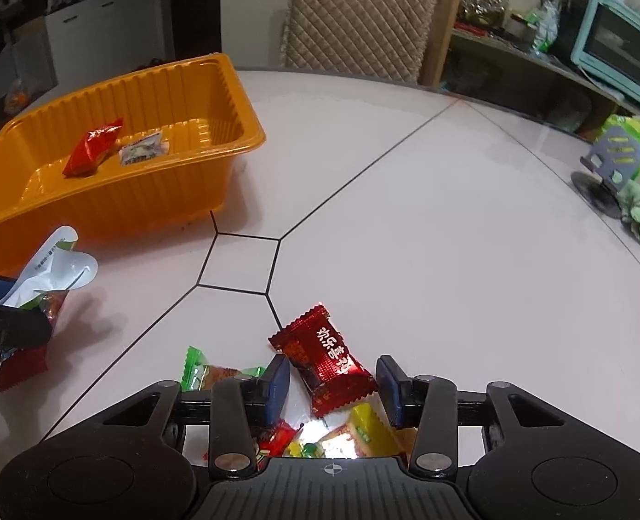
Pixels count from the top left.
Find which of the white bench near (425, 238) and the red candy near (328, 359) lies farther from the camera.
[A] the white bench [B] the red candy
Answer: [A]
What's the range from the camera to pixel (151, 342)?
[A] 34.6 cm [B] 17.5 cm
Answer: [B]
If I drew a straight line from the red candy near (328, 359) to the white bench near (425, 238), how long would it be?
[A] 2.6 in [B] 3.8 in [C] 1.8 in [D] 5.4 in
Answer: [D]
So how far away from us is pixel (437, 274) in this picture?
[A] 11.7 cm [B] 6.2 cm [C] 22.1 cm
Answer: [C]
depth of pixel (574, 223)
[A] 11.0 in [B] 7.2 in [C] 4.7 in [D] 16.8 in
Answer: [A]
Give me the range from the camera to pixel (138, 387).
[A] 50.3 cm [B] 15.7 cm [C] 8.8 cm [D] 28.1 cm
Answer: [B]
